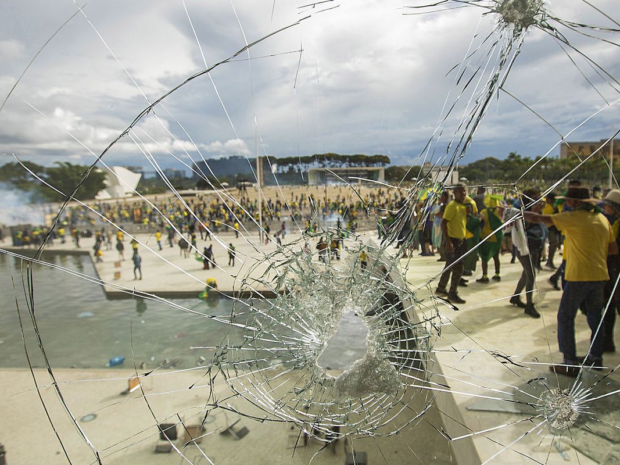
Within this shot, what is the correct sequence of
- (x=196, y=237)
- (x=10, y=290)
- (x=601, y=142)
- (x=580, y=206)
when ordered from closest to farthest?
(x=601, y=142), (x=580, y=206), (x=196, y=237), (x=10, y=290)

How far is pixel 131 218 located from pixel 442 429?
4.04 metres

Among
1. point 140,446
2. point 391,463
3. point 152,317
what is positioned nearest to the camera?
point 391,463

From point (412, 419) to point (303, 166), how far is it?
163 cm

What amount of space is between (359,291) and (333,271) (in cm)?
21

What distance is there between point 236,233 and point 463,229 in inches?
99.4

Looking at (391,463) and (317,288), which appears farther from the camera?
(391,463)

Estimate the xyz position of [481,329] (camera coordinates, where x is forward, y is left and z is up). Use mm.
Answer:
(2983, -1676, -935)

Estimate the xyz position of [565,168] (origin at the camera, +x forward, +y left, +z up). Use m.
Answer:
(1.74, -1.49, 0.37)

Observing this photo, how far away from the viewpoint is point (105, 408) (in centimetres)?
369

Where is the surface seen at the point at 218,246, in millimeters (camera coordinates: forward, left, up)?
(2710, 695, -108)

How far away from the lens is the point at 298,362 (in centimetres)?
212

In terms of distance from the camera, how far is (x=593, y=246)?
6.57 ft

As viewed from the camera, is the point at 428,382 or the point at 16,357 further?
the point at 16,357

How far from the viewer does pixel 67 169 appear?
8.94ft

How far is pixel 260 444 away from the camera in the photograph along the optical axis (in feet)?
9.61

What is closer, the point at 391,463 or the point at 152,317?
the point at 391,463

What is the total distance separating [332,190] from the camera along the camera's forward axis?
7.10ft

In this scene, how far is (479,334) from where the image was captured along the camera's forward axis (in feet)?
9.47

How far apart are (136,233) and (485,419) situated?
3.73 m

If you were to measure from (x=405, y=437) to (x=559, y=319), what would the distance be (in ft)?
5.33

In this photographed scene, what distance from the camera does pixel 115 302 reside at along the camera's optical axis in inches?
360

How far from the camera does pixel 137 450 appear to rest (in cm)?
303
